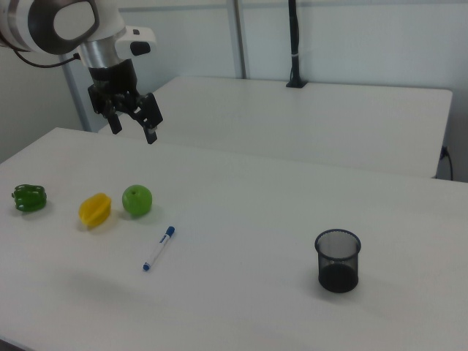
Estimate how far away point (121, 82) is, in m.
0.769
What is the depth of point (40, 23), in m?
0.604
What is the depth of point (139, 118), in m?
0.813
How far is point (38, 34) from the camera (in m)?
0.611
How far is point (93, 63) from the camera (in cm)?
73.4
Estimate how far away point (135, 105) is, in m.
0.807
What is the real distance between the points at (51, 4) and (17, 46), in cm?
9.6
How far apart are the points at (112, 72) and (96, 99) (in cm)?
11.6
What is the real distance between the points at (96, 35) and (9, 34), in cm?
12.4
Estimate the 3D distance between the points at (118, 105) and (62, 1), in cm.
22.6
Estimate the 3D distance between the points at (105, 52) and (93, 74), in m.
0.058
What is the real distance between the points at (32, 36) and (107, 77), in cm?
15.8
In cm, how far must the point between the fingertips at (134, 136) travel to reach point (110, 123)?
5.5
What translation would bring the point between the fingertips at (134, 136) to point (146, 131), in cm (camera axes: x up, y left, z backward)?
0.5, -3.3, 4.9
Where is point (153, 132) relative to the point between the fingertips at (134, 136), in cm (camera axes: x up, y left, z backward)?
0.3, -4.5, 4.0
